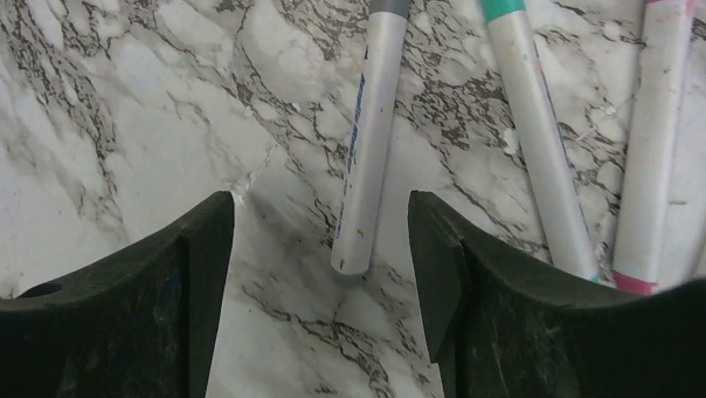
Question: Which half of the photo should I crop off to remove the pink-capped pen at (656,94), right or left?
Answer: Right.

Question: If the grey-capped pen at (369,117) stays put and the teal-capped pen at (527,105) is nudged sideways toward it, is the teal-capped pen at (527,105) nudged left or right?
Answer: Left.

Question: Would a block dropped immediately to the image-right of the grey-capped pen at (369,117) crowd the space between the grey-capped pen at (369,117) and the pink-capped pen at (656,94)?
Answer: Yes.

